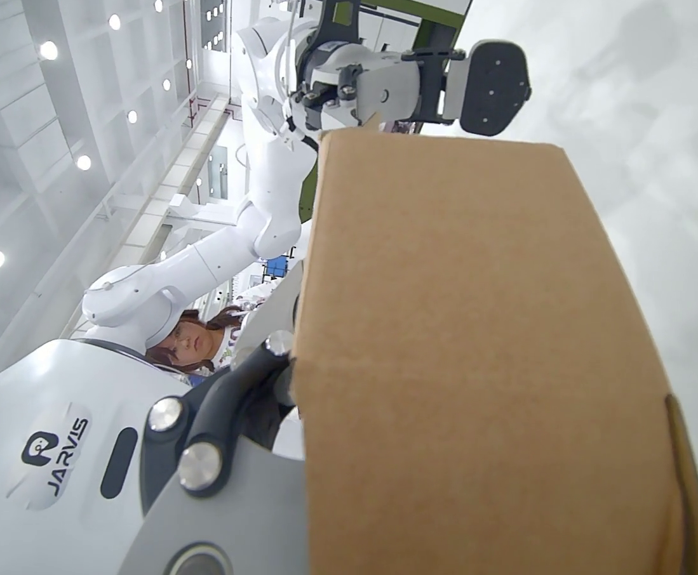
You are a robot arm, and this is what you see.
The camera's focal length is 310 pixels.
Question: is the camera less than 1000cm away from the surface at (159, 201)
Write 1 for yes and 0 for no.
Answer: 1

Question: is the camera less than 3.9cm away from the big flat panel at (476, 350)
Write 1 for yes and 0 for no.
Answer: 0

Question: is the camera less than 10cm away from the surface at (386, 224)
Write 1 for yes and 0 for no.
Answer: 1

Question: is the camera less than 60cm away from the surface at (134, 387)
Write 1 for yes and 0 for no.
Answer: 1

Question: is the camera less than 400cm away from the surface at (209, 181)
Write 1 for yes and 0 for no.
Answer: 0

